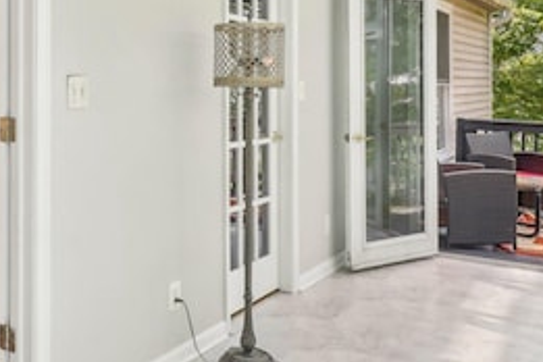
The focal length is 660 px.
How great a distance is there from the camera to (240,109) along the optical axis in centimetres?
379

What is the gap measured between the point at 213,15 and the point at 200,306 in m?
1.45

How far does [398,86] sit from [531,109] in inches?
180

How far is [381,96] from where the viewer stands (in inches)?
202

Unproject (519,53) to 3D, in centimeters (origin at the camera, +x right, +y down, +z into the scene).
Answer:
(312, -172, 953)

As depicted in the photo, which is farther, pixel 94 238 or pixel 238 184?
pixel 238 184

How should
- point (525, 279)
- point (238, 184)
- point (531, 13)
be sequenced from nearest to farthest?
point (238, 184) → point (525, 279) → point (531, 13)

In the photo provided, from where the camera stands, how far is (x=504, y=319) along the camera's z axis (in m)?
4.18

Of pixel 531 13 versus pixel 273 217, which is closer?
pixel 273 217

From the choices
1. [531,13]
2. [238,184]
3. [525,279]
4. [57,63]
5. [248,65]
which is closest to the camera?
[57,63]

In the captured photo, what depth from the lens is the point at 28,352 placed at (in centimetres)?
234

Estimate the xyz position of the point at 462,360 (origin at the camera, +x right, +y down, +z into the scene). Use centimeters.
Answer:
(85, 82, 352)

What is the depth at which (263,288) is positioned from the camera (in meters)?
4.23

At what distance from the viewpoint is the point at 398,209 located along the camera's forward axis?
5.31m

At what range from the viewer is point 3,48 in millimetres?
2248

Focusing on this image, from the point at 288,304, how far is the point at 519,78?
6490 mm

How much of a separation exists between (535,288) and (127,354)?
3028 mm

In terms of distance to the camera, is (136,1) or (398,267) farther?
(398,267)

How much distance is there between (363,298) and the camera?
4.38 metres

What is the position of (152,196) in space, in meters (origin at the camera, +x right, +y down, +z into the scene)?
(-0.53, 0.07, 2.92)

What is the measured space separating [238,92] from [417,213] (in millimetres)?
2201

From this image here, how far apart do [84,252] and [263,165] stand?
1.80 meters

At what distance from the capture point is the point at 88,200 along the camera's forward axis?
2.53 metres
